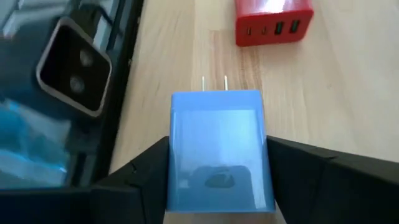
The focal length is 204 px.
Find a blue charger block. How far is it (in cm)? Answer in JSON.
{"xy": [217, 156], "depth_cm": 9.0}
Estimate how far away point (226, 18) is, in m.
0.160
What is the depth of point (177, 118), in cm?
9.8
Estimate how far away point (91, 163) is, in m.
0.126
